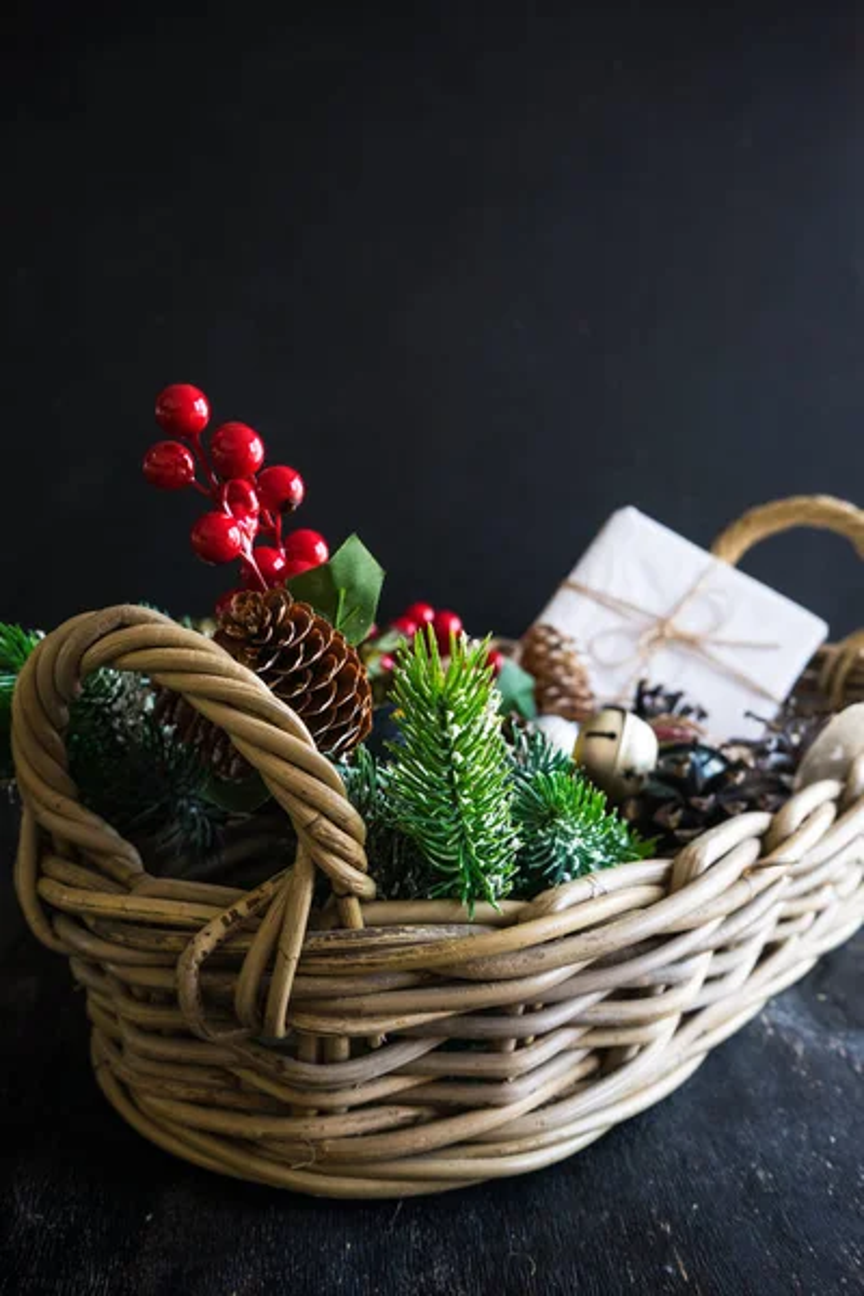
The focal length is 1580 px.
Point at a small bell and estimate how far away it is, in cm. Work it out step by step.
Pixel: (616, 750)
Endpoints: (605, 707), (627, 795)
Size in pixels = √((627 − 605)² + (795 − 707)²) = 91 px
Actual size ≈ 3.9 cm
Distance from the camera = focal length × actual size / size in pixels = 1580 × 3.9 / 91 = 67.7 cm
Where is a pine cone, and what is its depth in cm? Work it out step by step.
Pixel: (301, 664)
Endpoints: (236, 595), (366, 735)
Size in pixels = √((366 − 236)² + (735 − 595)²) = 191 px
Actual size ≈ 6.4 cm
Distance from the camera = focal length × actual size / size in pixels = 1580 × 6.4 / 191 = 52.9 cm
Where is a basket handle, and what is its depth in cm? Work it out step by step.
Pixel: (251, 741)
Endpoints: (52, 633), (299, 953)
Size in pixels = √((299 − 52)² + (953 − 633)²) = 404 px
Actual size ≈ 12.7 cm
Distance from the camera = focal length × actual size / size in pixels = 1580 × 12.7 / 404 = 49.7 cm
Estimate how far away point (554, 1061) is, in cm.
56.0
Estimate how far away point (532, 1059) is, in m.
0.54
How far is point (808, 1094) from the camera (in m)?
0.64
